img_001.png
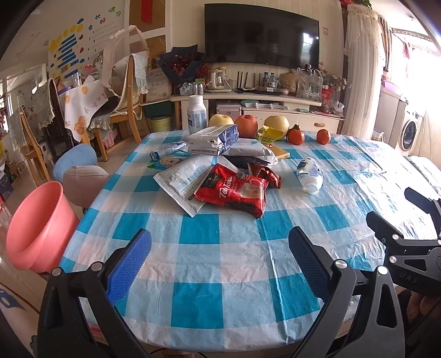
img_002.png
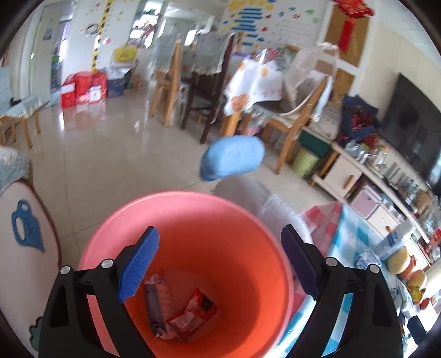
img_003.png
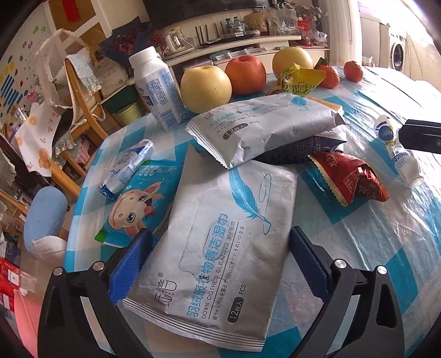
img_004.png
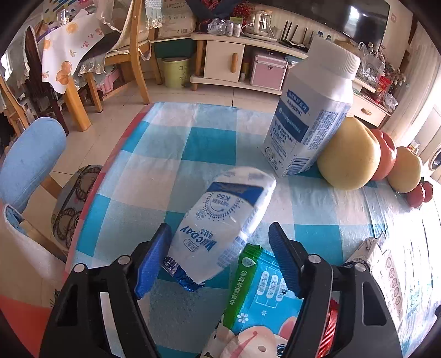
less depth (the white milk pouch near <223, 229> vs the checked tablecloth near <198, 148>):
white milk pouch
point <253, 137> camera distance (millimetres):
193
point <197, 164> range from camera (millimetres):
163
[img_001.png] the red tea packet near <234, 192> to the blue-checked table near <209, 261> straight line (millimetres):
116
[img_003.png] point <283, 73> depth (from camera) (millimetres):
174
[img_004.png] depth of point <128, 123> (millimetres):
882
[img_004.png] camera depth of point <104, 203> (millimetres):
126
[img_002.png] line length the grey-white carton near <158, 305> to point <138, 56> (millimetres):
3211
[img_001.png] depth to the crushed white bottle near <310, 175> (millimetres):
295
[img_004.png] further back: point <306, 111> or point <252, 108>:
point <252, 108>
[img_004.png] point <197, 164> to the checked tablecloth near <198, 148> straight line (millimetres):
21
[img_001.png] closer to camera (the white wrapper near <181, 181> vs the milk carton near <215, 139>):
milk carton
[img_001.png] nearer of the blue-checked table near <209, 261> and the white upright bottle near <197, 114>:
blue-checked table
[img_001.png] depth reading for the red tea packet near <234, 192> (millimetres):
269
